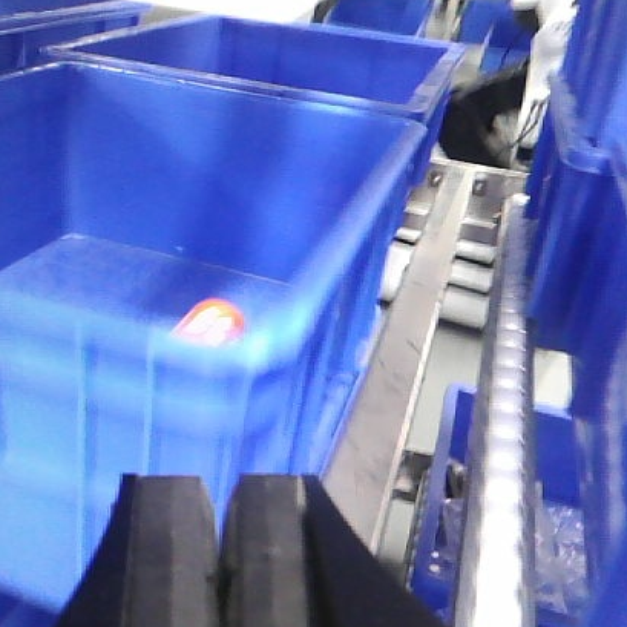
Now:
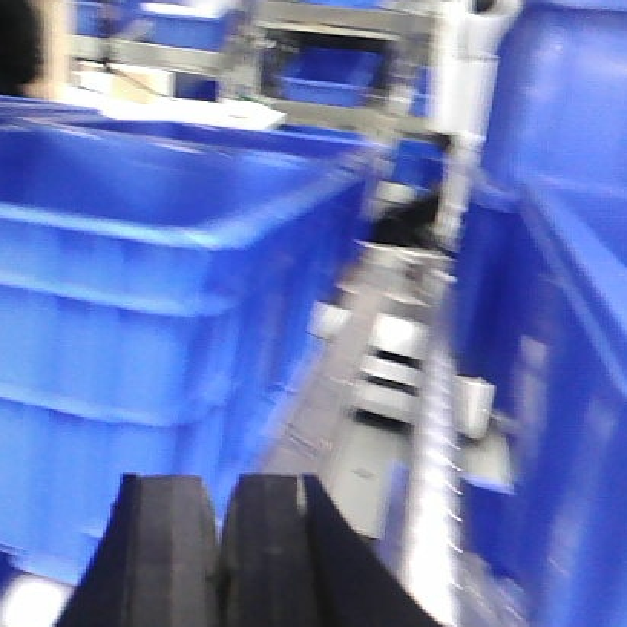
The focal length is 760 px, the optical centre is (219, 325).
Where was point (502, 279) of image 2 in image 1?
[588, 247]
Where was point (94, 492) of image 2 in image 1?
hidden
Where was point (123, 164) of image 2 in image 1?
[171, 105]
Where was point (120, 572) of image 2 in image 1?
on the gripper
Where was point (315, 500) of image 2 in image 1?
on the gripper
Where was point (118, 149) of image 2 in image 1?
[166, 88]
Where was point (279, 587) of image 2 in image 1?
on the gripper
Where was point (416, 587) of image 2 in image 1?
out of view
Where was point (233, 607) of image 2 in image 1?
on the gripper
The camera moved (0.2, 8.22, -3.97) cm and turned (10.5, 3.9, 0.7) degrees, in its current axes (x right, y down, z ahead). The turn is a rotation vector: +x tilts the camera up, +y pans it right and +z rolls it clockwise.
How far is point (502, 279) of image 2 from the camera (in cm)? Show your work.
Match in image 1: (588, 247)
Lens distortion: small
With the camera's turn undone = (588, 247) rotated by (-10.5, -3.9, -0.7) degrees = (525, 383)
Shift in y = 383 - 279 = 104 px
Pixels from centre = 383 - 325 = 58 px
Depth = (focal length · move down - pixels from centre · move ahead) / shift = (760 · 8.22 - 58 · (-3.97)) / 104 = (6247.2 - (-230.26)) / 104 = 6477.46 / 104 = 62.3 cm
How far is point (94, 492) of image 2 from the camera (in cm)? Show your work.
Match in image 1: hidden, so can't triangulate
Depth by eye ≈ 31.5 cm
